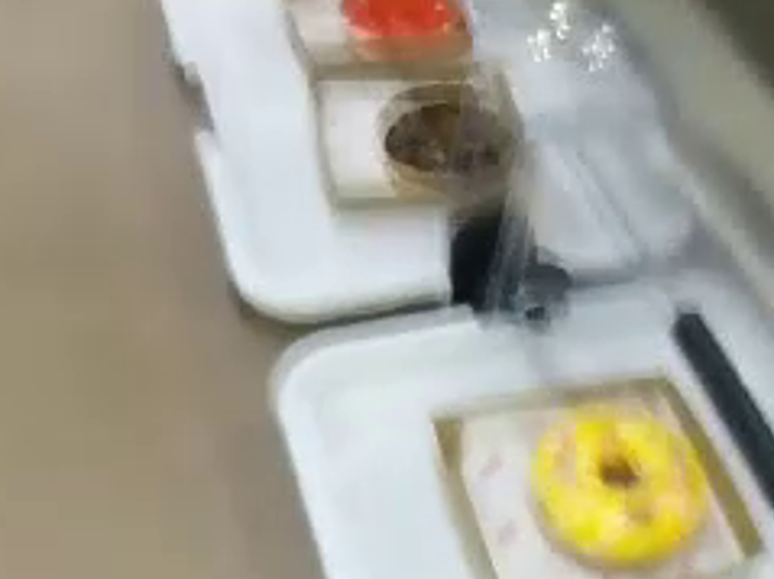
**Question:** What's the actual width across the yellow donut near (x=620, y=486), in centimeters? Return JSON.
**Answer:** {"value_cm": 9.1}

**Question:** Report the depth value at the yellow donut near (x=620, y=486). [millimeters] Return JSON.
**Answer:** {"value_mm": 614}

